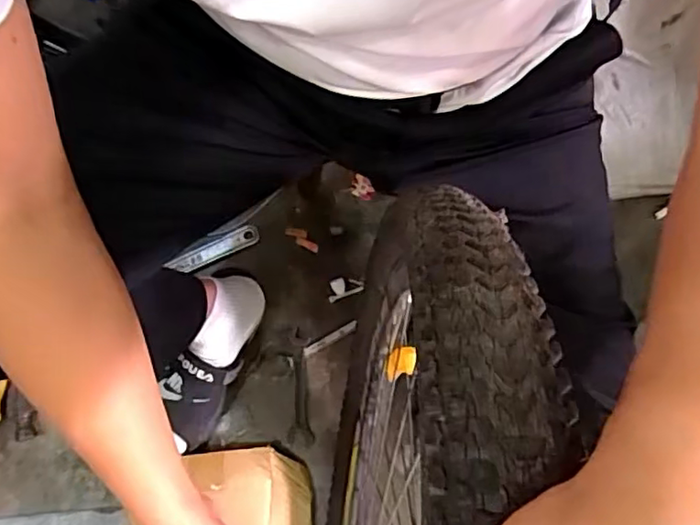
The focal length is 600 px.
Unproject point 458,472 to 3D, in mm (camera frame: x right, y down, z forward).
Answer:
(36, 69, 196)

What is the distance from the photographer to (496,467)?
19.3 centimetres

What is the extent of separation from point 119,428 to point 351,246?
54.8 centimetres

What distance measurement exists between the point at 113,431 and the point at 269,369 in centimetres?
47.2

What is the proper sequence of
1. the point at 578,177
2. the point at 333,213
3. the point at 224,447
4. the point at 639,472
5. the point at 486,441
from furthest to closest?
the point at 333,213
the point at 224,447
the point at 578,177
the point at 486,441
the point at 639,472

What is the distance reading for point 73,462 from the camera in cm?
79.5

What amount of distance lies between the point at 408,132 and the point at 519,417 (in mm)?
299

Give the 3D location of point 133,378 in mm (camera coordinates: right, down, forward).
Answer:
(-139, 75, 383)

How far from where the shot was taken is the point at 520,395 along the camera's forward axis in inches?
8.27

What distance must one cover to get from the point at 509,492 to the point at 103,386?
266mm

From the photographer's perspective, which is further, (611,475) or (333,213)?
(333,213)

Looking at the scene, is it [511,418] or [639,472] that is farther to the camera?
[511,418]

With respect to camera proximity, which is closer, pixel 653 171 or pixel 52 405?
pixel 52 405

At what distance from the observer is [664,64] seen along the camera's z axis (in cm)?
89.5

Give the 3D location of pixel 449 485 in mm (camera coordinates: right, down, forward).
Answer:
(33, 73, 196)

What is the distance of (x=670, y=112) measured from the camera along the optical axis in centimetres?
88.0

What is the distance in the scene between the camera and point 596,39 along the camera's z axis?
0.484 meters

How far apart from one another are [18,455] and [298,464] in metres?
0.378

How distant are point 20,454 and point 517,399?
0.809 metres

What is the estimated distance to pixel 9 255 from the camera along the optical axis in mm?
321

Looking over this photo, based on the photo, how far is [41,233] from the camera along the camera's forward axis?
331 millimetres

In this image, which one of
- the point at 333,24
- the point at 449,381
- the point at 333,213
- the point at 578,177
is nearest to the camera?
the point at 449,381

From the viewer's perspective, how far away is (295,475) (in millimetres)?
782
